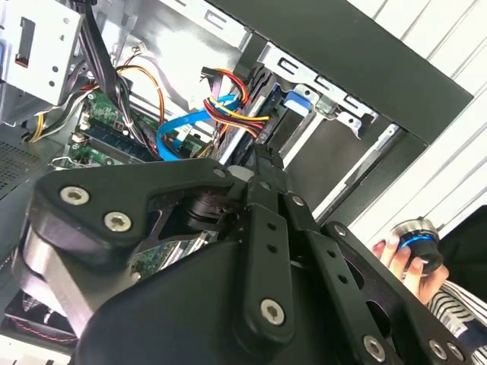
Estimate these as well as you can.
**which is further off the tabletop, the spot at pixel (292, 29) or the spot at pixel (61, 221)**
the spot at pixel (61, 221)

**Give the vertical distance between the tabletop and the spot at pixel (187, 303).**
~12.2 inches

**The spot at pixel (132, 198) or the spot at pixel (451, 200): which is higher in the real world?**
the spot at pixel (132, 198)

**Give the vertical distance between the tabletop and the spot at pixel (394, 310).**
~11.5 inches

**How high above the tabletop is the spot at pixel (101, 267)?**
~11.9 inches

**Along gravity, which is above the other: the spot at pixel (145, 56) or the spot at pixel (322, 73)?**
the spot at pixel (322, 73)

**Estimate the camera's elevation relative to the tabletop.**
~13.9 inches

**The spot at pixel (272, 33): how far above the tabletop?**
~6.9 inches

